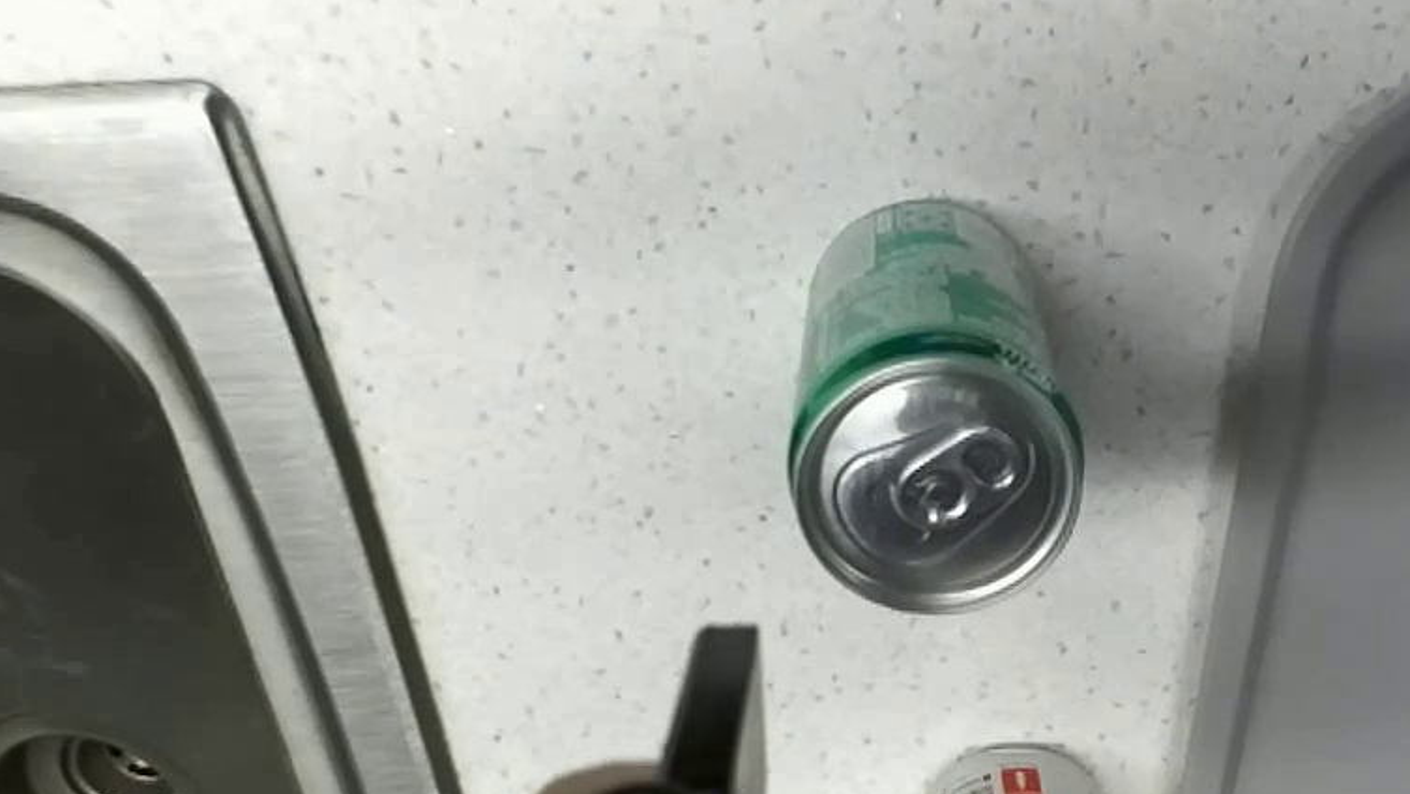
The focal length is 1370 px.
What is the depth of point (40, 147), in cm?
32.4
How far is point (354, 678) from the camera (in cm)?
39.6
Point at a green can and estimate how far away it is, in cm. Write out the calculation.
Position in the image: (940, 452)
Edge pixels: (798, 406), (1068, 406)
Span in pixels = 1068 − 798 = 270 px
Actual span ≈ 4.9 cm
Distance = focal length × actual span ÷ span in pixels = 1370 × 4.9 ÷ 270 = 24.9 cm
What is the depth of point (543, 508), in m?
0.374
